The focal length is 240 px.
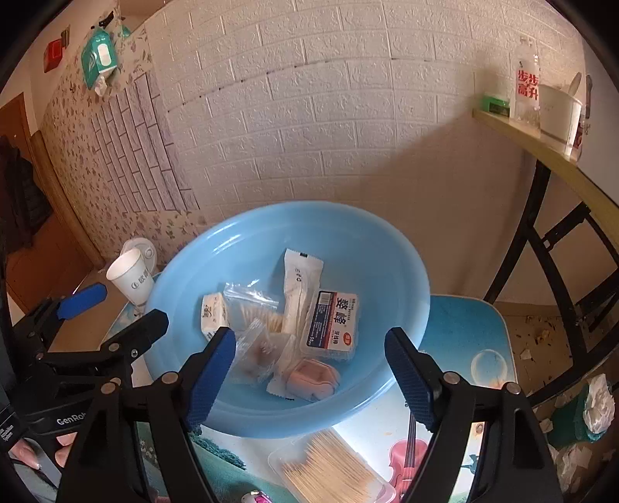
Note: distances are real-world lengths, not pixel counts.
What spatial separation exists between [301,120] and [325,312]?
0.498 metres

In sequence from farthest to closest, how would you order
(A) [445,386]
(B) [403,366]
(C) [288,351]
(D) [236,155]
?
1. (D) [236,155]
2. (C) [288,351]
3. (B) [403,366]
4. (A) [445,386]

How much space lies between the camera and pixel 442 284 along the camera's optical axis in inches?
29.35

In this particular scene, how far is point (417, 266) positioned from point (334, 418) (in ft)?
0.428

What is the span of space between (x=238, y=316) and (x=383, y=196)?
0.514 meters

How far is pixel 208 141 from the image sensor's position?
609 millimetres

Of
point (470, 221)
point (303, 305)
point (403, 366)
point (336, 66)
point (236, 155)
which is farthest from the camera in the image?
point (236, 155)

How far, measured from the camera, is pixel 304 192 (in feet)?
2.183

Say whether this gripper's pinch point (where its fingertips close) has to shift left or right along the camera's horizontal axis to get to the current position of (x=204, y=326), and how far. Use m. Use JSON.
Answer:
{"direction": "left", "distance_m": 0.098}

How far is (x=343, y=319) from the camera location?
9.14 inches

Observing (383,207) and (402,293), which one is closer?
(402,293)

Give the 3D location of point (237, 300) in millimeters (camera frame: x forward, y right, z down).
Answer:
(251, -80, 38)

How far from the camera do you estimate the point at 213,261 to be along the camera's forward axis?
268mm

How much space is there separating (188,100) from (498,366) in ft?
2.949

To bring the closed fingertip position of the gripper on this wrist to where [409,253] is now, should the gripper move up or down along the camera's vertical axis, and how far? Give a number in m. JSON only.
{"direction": "up", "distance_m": 0.047}

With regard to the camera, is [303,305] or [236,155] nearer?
[303,305]

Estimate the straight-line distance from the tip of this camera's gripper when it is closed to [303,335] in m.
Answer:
0.098

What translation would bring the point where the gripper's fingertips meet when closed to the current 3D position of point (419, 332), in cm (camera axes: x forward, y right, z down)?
(0.6, 6.9, 0.6)

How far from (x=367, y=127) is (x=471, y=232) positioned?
16.53 inches

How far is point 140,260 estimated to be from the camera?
0.967ft

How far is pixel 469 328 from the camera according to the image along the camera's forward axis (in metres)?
0.223

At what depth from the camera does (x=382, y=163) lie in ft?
1.771

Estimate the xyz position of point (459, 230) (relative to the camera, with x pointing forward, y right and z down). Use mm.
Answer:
(588, 437, -104)

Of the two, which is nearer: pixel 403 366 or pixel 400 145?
pixel 403 366

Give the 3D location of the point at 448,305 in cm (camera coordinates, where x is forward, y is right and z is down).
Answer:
(25.2, 17.0, 4.9)

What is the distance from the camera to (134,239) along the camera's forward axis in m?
0.845

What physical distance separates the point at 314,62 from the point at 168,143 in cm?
56.4
